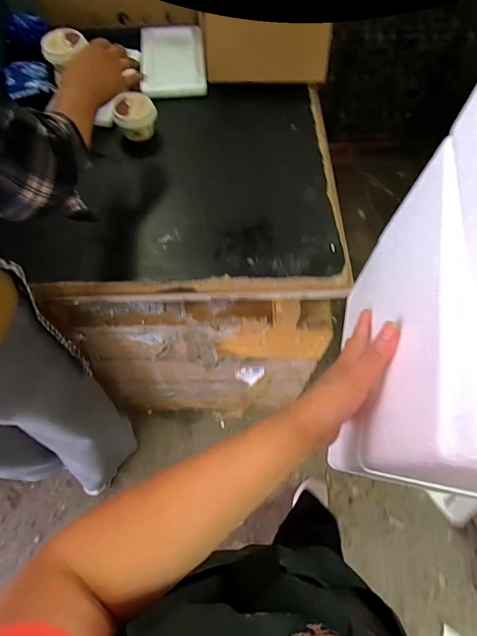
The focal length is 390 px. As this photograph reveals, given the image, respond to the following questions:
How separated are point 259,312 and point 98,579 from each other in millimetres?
564

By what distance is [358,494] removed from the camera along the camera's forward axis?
1279 millimetres

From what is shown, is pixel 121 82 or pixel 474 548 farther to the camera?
pixel 474 548

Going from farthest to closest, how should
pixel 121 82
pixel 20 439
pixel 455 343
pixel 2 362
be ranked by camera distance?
pixel 20 439 > pixel 121 82 > pixel 2 362 > pixel 455 343

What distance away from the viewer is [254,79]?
905mm

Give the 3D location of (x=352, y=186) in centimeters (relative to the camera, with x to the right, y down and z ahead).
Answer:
(52.6, -60.6, 181.7)

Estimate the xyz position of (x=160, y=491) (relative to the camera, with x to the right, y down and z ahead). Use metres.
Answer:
(-0.062, 0.138, 0.313)

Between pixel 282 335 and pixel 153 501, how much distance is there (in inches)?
20.96

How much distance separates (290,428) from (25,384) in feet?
1.75

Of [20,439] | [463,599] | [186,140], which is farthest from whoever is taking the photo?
[463,599]

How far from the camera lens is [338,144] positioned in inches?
67.90

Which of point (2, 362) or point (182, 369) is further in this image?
point (182, 369)

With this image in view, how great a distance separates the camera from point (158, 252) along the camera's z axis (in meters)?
0.73

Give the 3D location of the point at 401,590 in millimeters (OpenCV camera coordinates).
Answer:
(485, 812, 1171)

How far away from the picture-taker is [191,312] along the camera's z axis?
2.590 feet

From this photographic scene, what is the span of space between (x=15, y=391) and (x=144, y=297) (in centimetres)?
26.5

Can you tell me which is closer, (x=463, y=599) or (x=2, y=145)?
(x=2, y=145)

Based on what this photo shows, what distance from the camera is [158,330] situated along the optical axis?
2.621 feet

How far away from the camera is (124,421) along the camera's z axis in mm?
1286

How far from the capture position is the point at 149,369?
42.71 inches

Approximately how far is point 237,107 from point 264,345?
54.1cm

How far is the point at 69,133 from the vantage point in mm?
515

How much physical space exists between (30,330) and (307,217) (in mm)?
531
